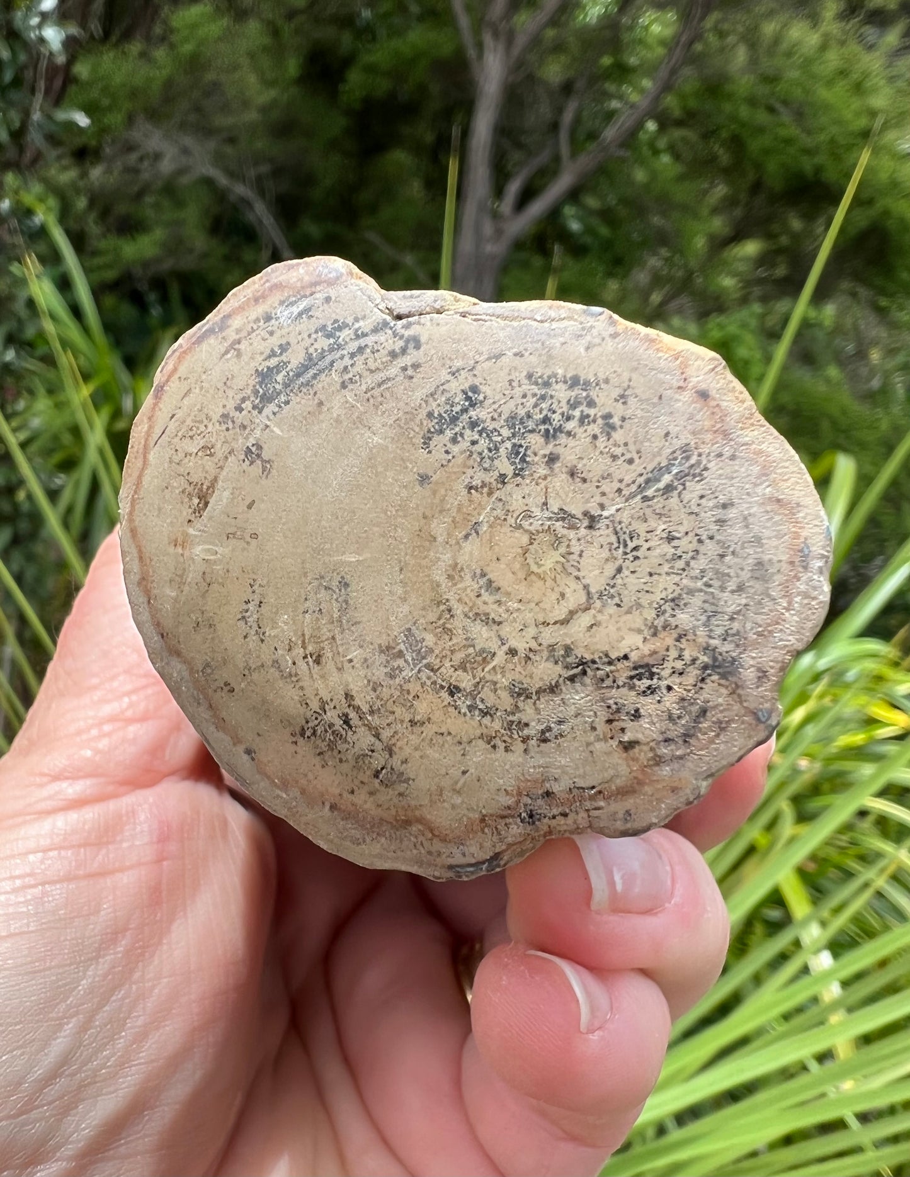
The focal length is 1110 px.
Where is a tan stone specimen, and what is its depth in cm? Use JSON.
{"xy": [463, 564], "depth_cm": 12.7}
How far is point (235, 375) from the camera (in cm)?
13.3
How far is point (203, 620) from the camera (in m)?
0.132
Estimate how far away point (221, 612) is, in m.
0.131
